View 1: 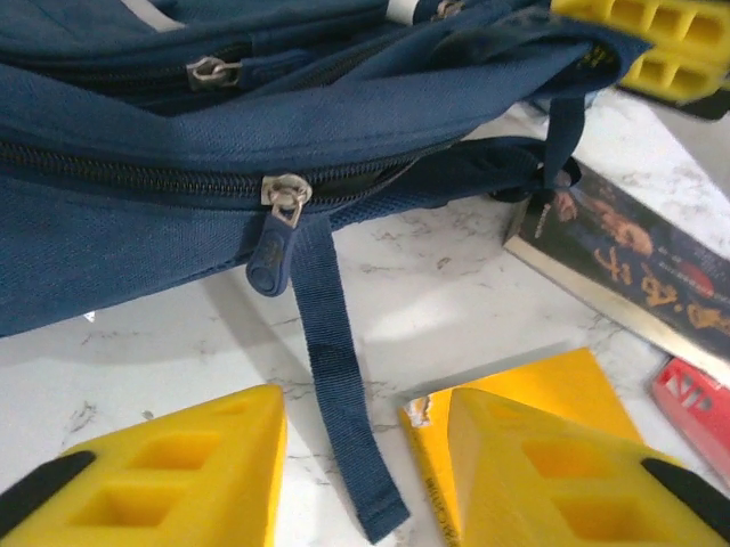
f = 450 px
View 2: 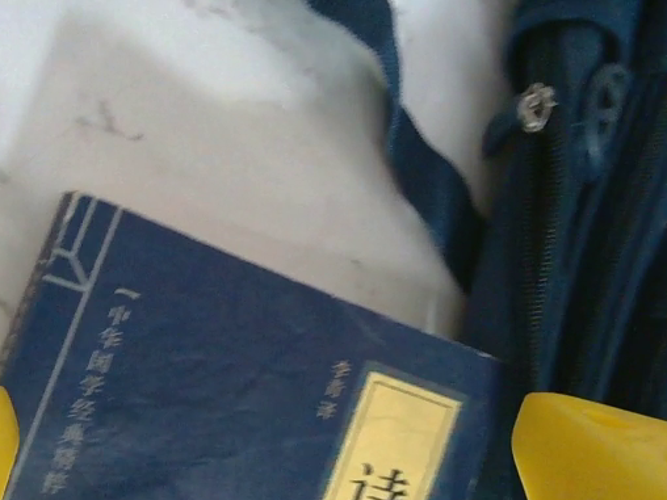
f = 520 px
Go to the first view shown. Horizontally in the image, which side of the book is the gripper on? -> left
